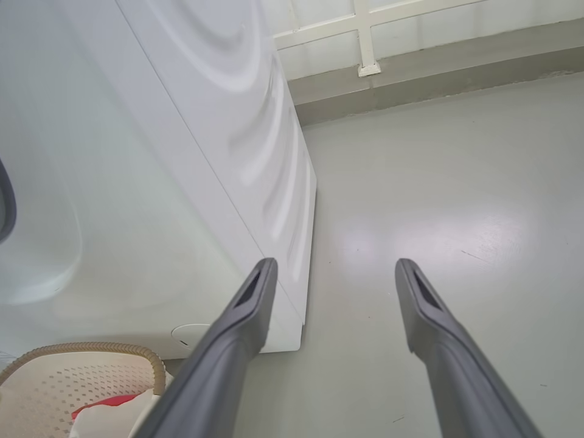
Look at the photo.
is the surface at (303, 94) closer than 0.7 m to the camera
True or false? False.
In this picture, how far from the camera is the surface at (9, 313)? The camera depth at the surface at (9, 313) is 0.428 m.
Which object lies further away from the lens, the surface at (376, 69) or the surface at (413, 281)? In this photo, of the surface at (376, 69) and the surface at (413, 281), the more distant one is the surface at (376, 69).
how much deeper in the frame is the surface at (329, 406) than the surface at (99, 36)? Behind the surface at (99, 36), at a greater camera distance, sits the surface at (329, 406), by 0.201 m.
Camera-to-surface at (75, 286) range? The depth of the surface at (75, 286) is 0.361 m.
